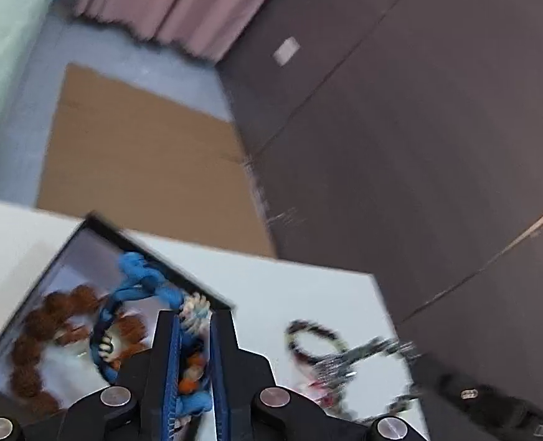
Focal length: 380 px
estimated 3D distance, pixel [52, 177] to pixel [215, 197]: 487 mm
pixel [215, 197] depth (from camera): 1130 mm
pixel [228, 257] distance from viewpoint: 341 mm
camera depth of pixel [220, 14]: 1431 mm
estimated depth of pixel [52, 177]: 778 mm
